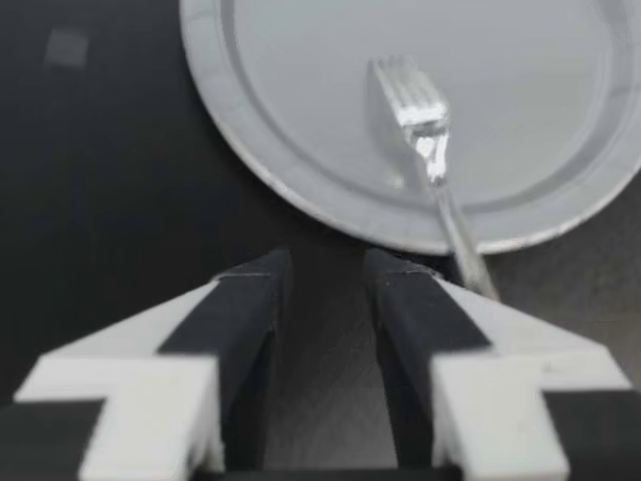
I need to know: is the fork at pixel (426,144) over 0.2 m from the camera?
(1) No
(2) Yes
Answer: (2)
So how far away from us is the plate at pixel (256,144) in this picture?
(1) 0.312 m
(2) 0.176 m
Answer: (1)
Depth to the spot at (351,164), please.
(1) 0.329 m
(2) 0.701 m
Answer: (1)
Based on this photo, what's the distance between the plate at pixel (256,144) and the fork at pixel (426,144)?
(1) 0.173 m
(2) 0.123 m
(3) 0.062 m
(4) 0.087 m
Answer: (4)
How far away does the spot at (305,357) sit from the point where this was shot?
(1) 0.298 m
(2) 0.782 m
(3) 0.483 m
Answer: (1)
